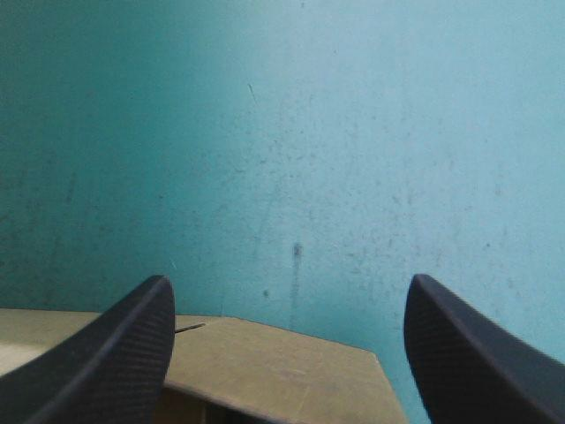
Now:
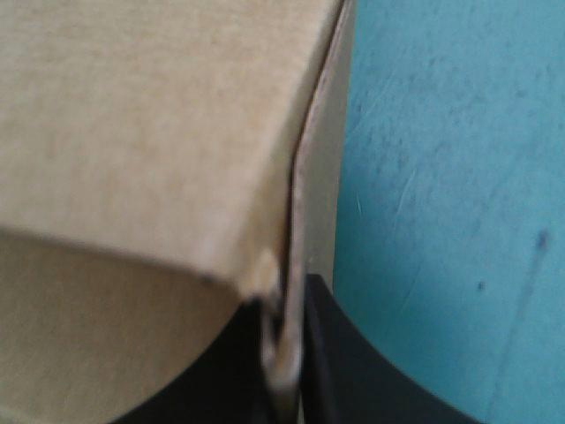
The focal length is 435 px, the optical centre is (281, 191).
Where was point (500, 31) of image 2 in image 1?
[242, 124]
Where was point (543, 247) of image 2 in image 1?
[297, 255]
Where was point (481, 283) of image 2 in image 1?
[266, 291]
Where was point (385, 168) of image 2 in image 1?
[190, 230]
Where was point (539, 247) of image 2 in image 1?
[295, 256]
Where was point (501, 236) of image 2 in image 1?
[272, 255]
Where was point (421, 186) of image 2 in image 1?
[216, 237]
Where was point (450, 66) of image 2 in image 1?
[217, 152]
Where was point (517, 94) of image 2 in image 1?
[261, 161]
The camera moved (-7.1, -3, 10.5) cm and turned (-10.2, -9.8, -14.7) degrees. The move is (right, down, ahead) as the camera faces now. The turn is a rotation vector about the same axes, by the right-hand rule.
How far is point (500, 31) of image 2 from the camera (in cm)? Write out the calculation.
In image 1: (242, 124)
Lens distortion: small
Without the rotation = (242, 124) rotated by (10.2, 9.8, 14.7) degrees = (345, 43)
Parallax in x = 345 − 500 = -155 px
Pixels from centre = 345 − 281 = 64 px
Depth = (focal length × move right − pixels from centre × move ahead) ÷ parallax = (435 × (-7.1) − 64 × 10.5) ÷ (-155) = (-3088.5 − 672) ÷ (-155) = -3760.5 ÷ (-155) = 24.3 cm
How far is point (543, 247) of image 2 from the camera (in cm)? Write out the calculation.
In image 1: (297, 255)
Lens distortion: small
Without the rotation = (297, 255) rotated by (10.2, 9.8, 14.7) degrees = (364, 190)
Parallax in x = 364 − 543 = -179 px
Pixels from centre = 364 − 281 = 83 px
Depth = (focal length × move right − pixels from centre × move ahead) ÷ parallax = (435 × (-7.1) − 83 × 10.5) ÷ (-179) = (-3088.5 − 871.5) ÷ (-179) = -3960 ÷ (-179) = 22.1 cm
